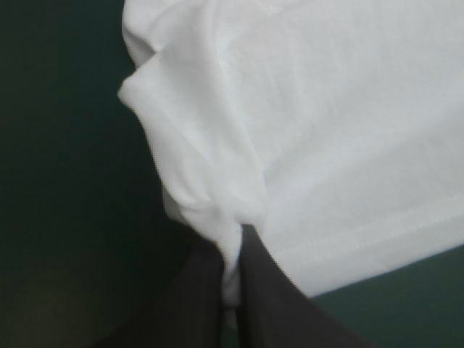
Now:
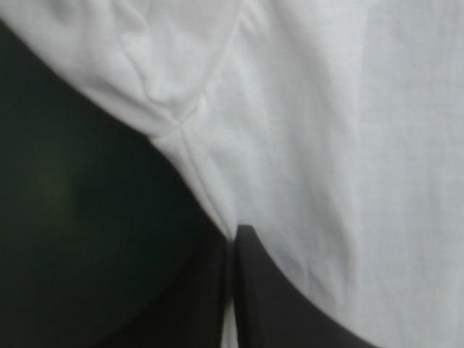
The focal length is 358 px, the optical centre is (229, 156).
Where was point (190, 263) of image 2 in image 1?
on the gripper
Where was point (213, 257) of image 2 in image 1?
on the gripper
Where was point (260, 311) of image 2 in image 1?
on the gripper
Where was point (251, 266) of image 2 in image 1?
on the gripper
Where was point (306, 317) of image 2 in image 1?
on the gripper
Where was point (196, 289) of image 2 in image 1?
on the gripper
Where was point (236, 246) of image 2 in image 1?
on the gripper
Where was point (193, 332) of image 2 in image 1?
on the gripper
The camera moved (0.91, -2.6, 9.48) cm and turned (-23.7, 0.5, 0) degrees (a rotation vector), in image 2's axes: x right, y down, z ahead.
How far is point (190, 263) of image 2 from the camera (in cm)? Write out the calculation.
Match in image 1: it moves with the camera, so can't triangulate
Depth ≈ 9.0 cm
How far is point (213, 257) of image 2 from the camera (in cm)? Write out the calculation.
Match in image 1: it moves with the camera, so can't triangulate
Depth ≈ 9.3 cm
